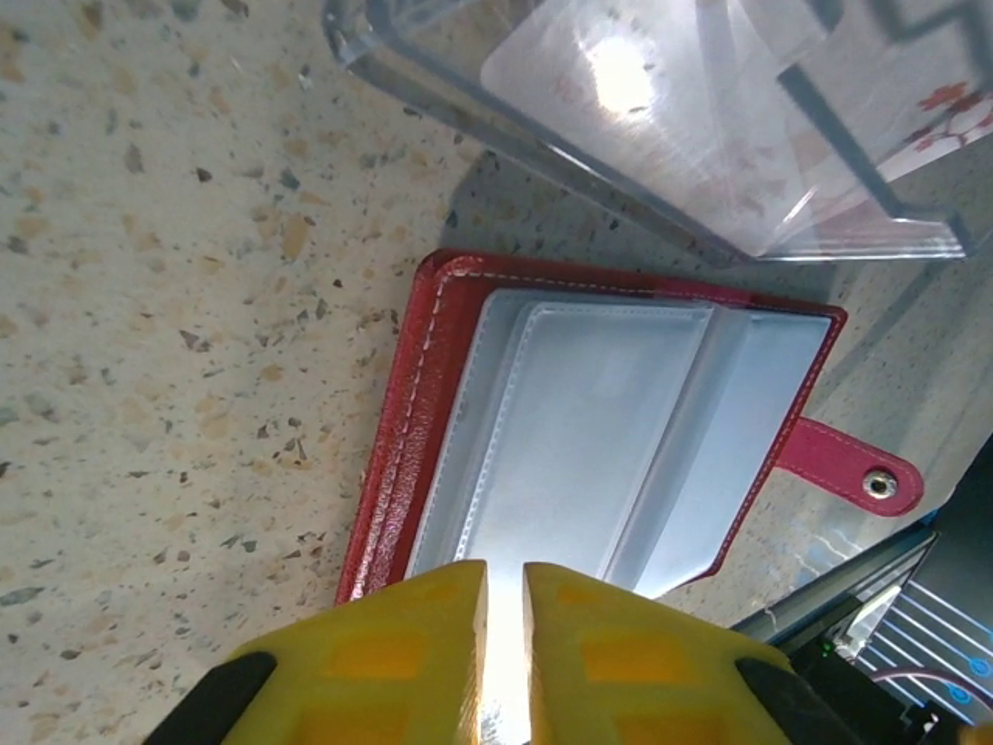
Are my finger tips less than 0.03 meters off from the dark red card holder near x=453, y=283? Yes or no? no
